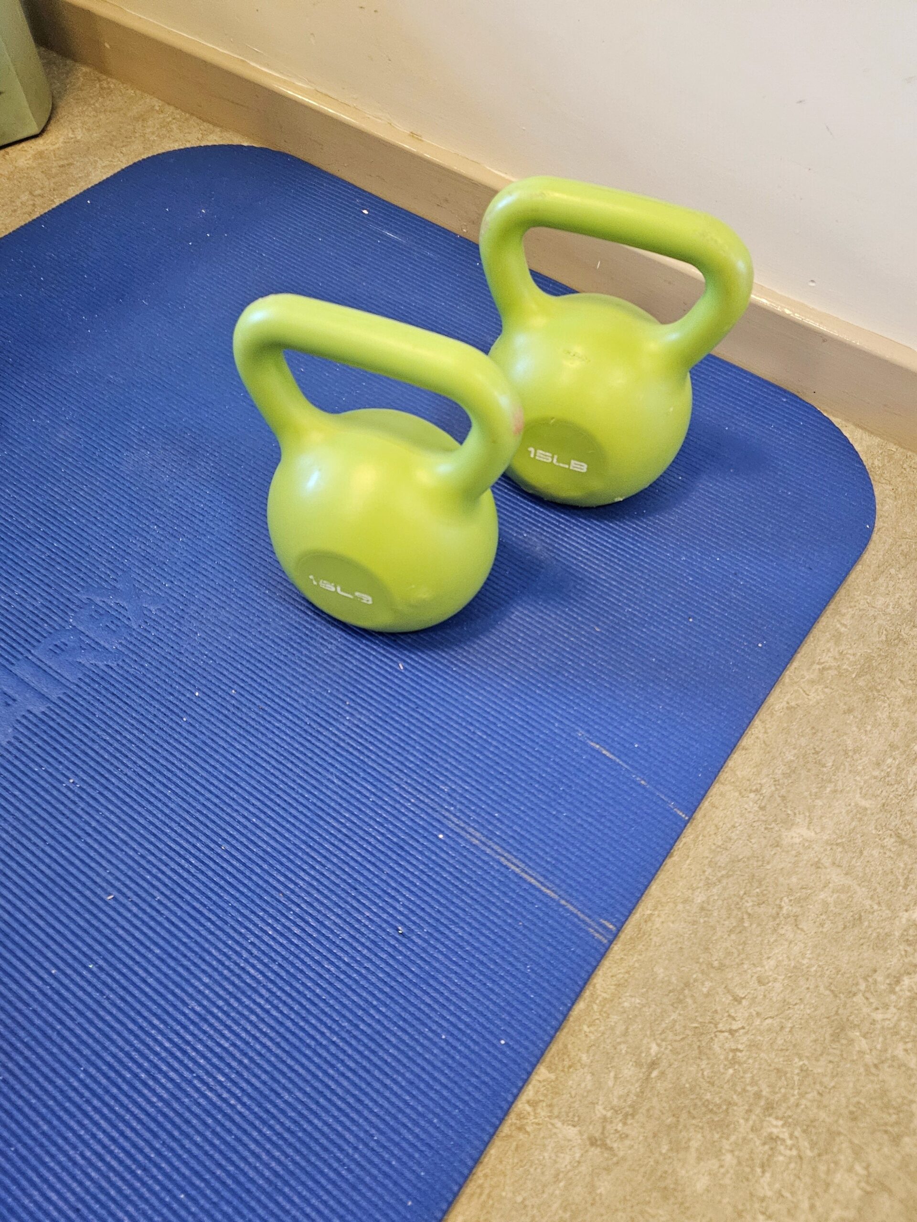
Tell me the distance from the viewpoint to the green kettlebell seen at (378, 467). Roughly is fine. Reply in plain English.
Somewhere near 99 cm.

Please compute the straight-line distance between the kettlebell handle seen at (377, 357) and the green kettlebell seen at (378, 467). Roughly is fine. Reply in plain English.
8 cm or so.

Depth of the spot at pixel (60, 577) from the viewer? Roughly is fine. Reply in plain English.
Estimated at 110 cm.

